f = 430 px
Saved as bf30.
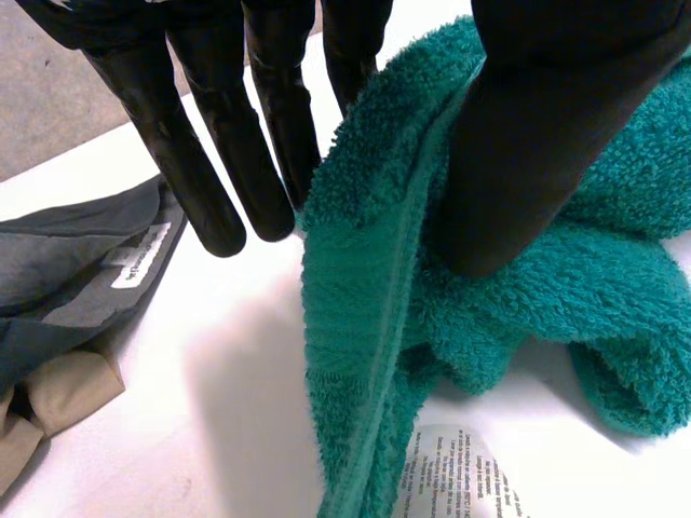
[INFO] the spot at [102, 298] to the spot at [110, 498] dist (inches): 4.5
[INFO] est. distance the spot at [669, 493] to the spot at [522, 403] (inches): 1.9
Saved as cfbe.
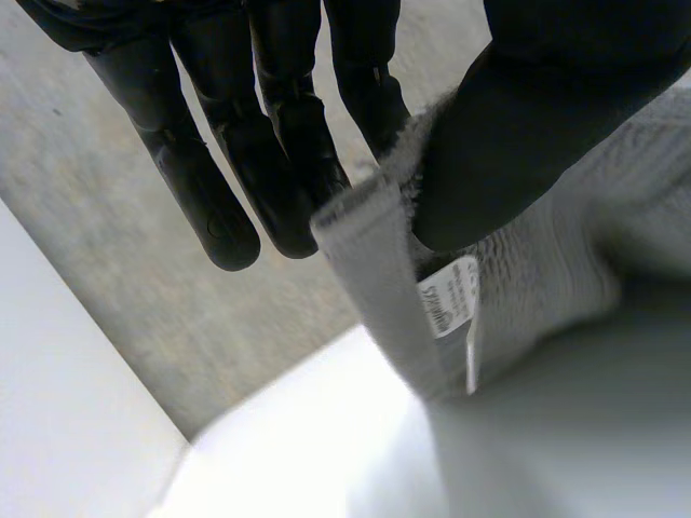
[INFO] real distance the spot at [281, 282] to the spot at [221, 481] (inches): 10.8
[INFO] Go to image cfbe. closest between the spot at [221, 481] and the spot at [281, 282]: spot at [221, 481]
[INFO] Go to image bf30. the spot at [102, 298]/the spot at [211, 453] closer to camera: spot at [211, 453]
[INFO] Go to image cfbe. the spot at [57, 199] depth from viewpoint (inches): 22.2
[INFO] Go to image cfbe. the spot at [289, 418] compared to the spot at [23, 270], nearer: spot at [289, 418]
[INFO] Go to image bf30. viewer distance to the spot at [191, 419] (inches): 7.2
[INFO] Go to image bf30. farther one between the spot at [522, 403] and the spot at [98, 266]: spot at [98, 266]
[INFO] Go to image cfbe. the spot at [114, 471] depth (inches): 17.4
